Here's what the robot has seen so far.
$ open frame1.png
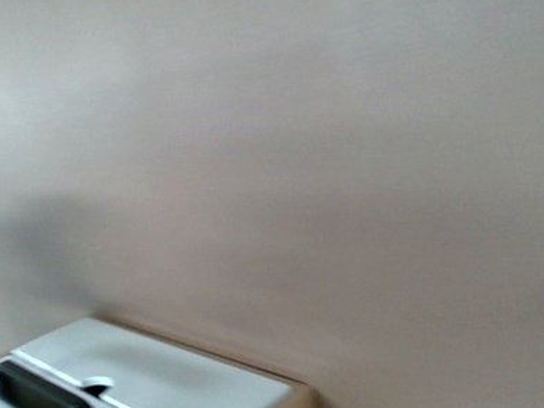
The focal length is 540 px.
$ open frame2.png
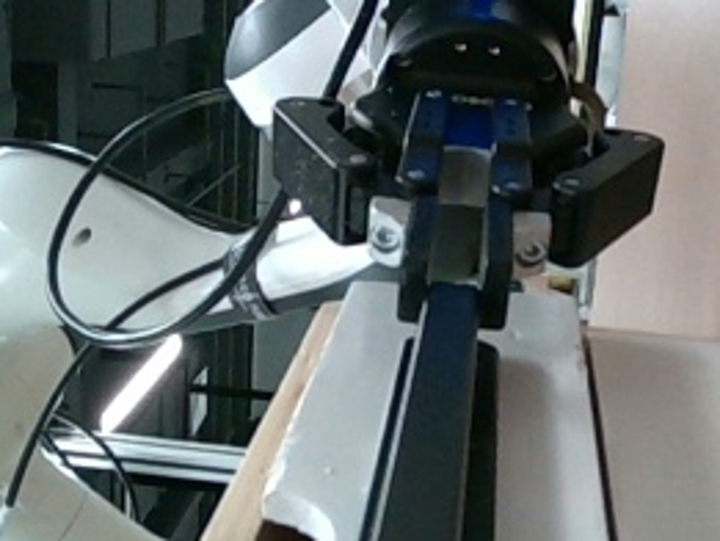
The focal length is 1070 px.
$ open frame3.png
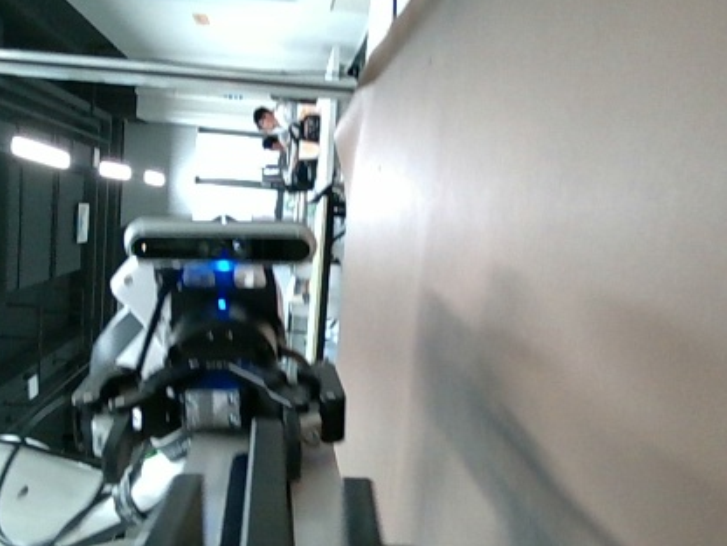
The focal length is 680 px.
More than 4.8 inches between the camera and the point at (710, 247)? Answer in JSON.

{"answer": true}

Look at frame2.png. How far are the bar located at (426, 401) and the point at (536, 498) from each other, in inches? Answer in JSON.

{"answer_in": 2.4}

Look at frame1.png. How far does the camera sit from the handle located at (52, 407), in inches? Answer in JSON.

{"answer_in": 16.1}

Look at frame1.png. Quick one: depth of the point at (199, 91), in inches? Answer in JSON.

{"answer_in": 17.3}

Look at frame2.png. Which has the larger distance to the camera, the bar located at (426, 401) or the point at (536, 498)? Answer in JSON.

{"answer": "point at (536, 498)"}

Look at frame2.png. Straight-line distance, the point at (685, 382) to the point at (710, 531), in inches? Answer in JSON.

{"answer_in": 3.3}

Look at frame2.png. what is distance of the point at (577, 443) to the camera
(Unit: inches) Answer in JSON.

{"answer_in": 10.7}

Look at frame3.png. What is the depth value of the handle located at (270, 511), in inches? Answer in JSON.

{"answer_in": 6.8}

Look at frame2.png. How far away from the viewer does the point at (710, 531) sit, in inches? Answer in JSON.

{"answer_in": 9.6}

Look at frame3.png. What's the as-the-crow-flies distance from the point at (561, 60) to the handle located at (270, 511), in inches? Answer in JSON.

{"answer_in": 11.2}

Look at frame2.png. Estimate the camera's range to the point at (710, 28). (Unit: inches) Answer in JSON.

{"answer_in": 29.5}

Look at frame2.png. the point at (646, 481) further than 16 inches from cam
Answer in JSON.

{"answer": false}

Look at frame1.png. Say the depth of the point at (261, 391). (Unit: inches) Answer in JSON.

{"answer_in": 17.5}

